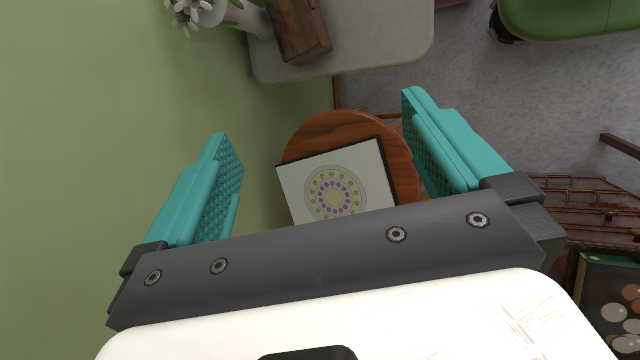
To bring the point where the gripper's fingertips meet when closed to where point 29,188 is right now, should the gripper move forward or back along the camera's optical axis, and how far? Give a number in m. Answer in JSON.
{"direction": "forward", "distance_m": 0.228}

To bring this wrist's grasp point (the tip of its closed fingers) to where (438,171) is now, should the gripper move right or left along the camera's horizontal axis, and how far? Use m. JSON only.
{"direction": "right", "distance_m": 0.048}

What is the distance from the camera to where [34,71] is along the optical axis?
0.380 meters

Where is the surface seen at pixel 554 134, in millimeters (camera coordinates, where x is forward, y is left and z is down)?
(1115, -968, -188)

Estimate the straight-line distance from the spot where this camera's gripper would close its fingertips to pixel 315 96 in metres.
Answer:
1.099

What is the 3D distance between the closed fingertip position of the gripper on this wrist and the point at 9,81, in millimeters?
471

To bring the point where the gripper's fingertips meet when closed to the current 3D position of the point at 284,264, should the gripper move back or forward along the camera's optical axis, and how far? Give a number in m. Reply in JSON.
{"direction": "back", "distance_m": 0.089}

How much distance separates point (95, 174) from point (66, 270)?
15.4 cm

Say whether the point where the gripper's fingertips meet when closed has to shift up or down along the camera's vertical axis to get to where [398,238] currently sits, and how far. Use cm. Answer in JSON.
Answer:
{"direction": "down", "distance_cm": 3.9}

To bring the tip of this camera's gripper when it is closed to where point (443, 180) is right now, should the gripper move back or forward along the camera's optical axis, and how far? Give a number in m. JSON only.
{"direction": "back", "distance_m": 0.052}

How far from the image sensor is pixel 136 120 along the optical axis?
1.664ft

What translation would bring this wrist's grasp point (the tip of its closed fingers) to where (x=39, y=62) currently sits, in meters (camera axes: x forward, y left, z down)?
(0.233, 0.397, -0.141)

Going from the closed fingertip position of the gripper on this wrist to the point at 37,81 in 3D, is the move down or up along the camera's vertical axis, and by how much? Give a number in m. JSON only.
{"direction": "up", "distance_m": 0.114}

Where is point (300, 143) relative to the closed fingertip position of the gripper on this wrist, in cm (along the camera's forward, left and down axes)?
(56.5, 4.9, -7.1)

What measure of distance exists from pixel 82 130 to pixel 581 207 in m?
1.162

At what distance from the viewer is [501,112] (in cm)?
116.9

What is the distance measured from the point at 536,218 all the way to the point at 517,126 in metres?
1.370

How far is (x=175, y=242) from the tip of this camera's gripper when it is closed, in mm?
89

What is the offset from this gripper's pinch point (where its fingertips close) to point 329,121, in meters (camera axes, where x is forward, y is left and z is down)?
(0.516, -0.026, -0.118)

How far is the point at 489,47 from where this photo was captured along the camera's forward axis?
1.129 meters
